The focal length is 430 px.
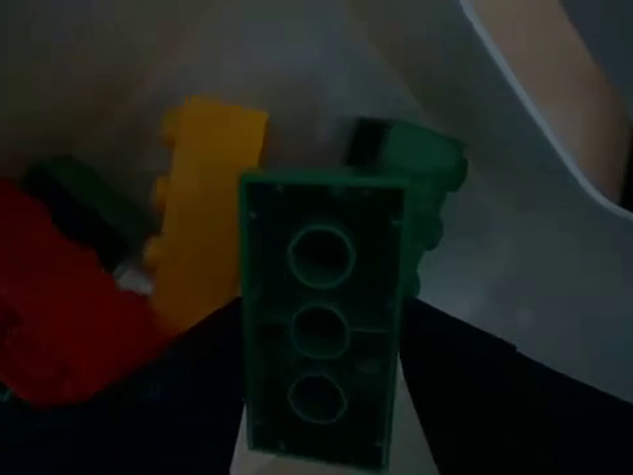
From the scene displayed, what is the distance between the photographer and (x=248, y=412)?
94 mm

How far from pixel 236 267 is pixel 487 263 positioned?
0.284 feet

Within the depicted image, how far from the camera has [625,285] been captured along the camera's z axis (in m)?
0.103

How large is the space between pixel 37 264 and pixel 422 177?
0.092 meters

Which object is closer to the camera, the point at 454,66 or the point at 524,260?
the point at 454,66

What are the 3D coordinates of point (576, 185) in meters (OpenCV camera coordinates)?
(0.058, -0.012, 0.099)

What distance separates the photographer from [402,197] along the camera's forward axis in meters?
0.084

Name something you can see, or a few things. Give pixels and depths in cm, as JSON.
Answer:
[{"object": "red brick", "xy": [7, 310], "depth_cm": 8.6}, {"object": "long green brick", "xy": [321, 329], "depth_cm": 9.3}, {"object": "yellow brick", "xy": [202, 198], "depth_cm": 10.2}]

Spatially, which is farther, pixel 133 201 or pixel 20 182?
pixel 133 201

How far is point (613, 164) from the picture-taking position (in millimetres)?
141

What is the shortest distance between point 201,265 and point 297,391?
0.037 meters

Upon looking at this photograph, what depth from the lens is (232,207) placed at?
0.103 metres

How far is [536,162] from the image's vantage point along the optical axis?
106 millimetres

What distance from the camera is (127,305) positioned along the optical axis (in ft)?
0.324

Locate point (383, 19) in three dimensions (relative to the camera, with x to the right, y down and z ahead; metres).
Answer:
(0.017, -0.056, 0.112)

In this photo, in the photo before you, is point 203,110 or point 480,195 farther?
point 480,195

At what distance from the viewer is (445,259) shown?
0.471 ft

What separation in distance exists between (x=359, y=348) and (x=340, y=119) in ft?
0.226
